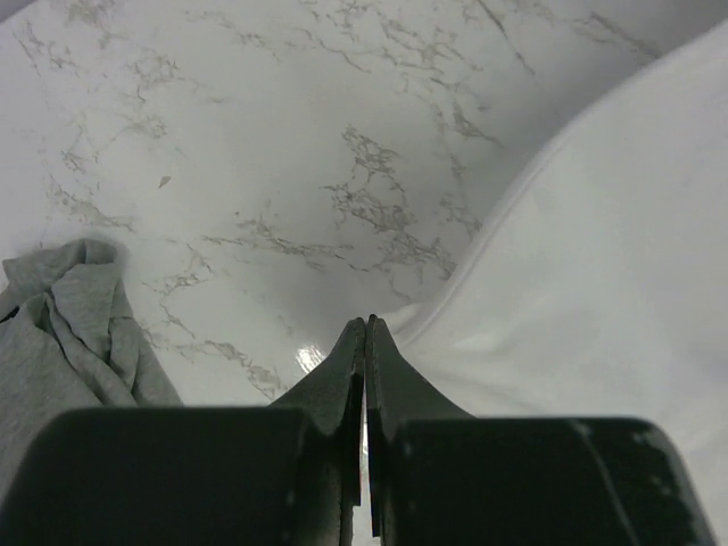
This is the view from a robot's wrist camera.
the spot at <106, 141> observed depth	0.347 m
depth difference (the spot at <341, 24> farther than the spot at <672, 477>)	0.326 m
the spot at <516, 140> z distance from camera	0.366 m
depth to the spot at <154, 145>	0.350 m
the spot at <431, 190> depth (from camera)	0.362 m
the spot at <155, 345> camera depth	0.349 m
